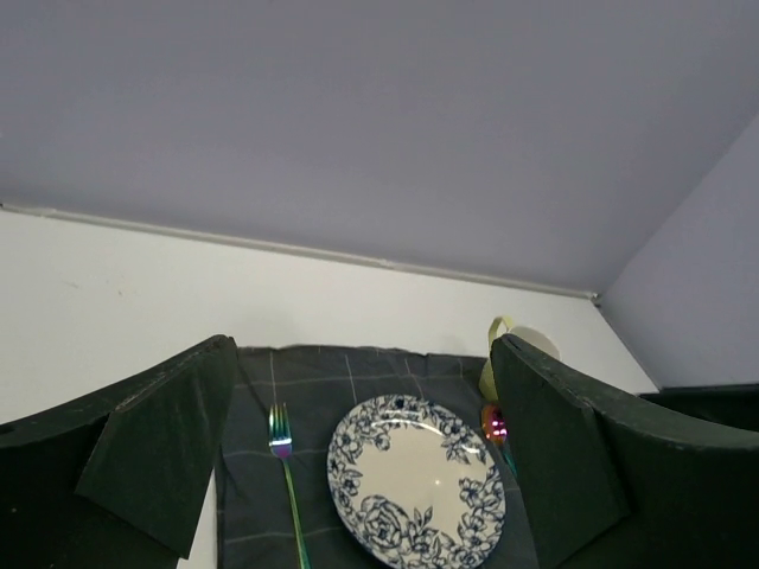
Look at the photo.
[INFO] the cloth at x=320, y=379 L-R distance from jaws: 71 mm to the left
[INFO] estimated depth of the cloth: 578 mm
